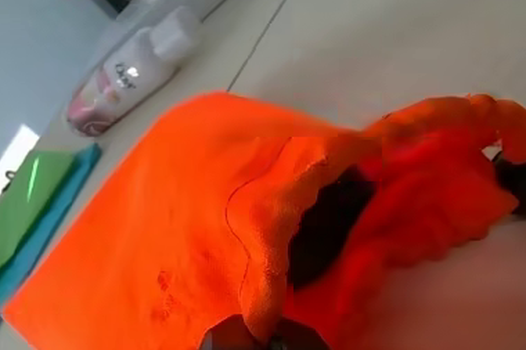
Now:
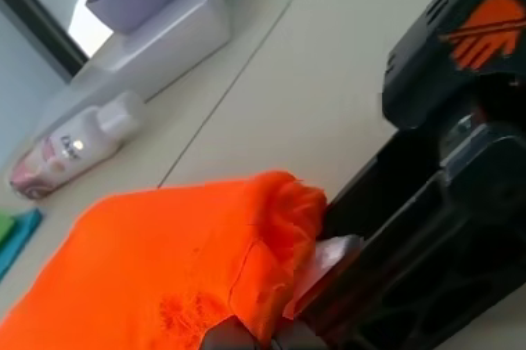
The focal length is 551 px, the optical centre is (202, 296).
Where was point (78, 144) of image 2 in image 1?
[132, 71]
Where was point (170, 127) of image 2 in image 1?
[228, 42]
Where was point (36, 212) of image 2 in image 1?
[95, 147]
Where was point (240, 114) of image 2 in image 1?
[304, 12]
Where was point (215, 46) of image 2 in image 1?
out of view
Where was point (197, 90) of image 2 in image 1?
out of view
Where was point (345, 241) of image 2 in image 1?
moved
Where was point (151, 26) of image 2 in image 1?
out of view
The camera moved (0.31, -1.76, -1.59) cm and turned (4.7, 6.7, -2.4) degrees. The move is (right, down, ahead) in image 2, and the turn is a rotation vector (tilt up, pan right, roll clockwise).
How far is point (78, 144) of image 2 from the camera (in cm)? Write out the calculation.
Match in image 1: (132, 71)
Lens distortion: small
Without the rotation = (132, 71) rotated by (-4.7, -6.7, 2.4) degrees = (77, 114)
Disparity in y = 114 − 144 = -30 px
Pixels from centre = 114 − 296 = -182 px
Depth = (focal length × move down − pixels from centre × move ahead) ÷ disparity = (551 × (-1.76) − (-182) × (-1.59)) ÷ (-30) = (-969.76 − 289.38) ÷ (-30) = -1259.14 ÷ (-30) = 42.0 cm
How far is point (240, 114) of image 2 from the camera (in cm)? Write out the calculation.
Match in image 1: (304, 12)
Lens distortion: too large to triangulate
Depth ≈ 31.8 cm
